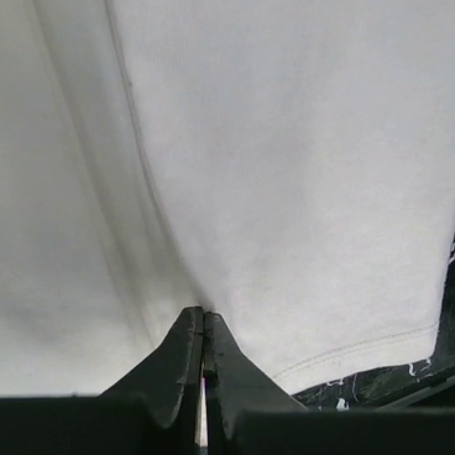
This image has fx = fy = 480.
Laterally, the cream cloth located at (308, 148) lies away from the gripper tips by 0.031 m right.
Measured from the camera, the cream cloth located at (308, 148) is 0.145 m away.
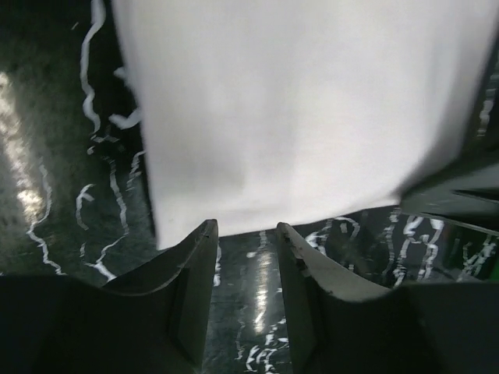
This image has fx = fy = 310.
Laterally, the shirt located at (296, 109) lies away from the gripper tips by 0.027 m right.
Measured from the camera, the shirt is 0.170 m away.
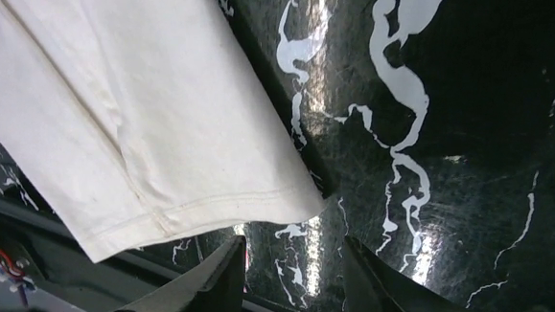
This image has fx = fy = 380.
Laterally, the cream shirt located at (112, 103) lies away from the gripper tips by 0.104 m left.
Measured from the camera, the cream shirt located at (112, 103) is 0.215 m away.
